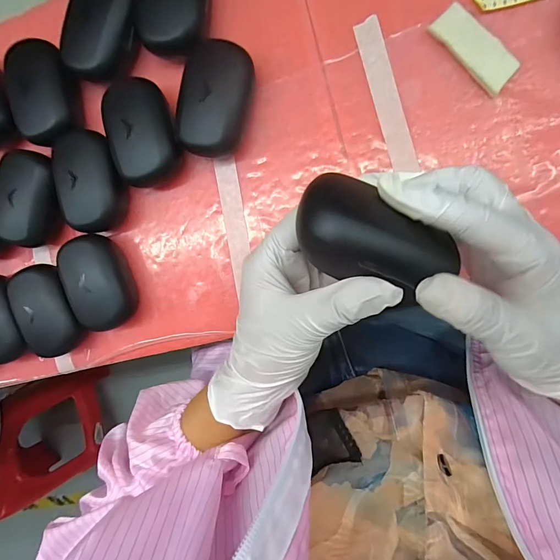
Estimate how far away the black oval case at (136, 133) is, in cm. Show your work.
Edge pixels: (126, 78), (153, 186)
Actual size ≈ 9.5 cm
Apparent size = √((153 - 126)² + (186 - 78)²) = 111 px
Focal length ≈ 340 px
Depth = focal length × actual size / apparent size = 340 × 9.5 / 111 = 29.1 cm
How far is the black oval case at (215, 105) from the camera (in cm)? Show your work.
Edge pixels: (226, 40), (203, 156)
Actual size ≈ 9.6 cm
Apparent size = √((226 - 203)² + (156 - 40)²) = 118 px
Depth = focal length × actual size / apparent size = 340 × 9.6 / 118 = 27.7 cm
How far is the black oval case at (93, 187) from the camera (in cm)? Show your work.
Edge pixels: (66, 133), (105, 231)
Actual size ≈ 9.5 cm
Apparent size = √((105 - 66)² + (231 - 133)²) = 105 px
Depth = focal length × actual size / apparent size = 340 × 9.5 / 105 = 30.8 cm
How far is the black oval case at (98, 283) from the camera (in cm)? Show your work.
Edge pixels: (81, 235), (114, 328)
Actual size ≈ 9.0 cm
Apparent size = √((114 - 81)² + (328 - 235)²) = 99 px
Depth = focal length × actual size / apparent size = 340 × 9.0 / 99 = 30.9 cm
